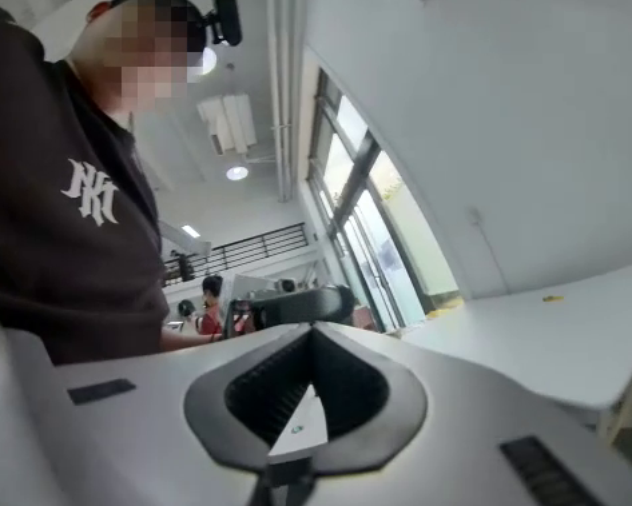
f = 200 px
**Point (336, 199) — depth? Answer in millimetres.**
4200

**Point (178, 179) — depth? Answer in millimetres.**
5491

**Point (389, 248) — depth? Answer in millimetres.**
2781

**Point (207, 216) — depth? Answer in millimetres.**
6091

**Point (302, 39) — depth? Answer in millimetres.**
2133

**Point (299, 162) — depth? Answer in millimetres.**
4808

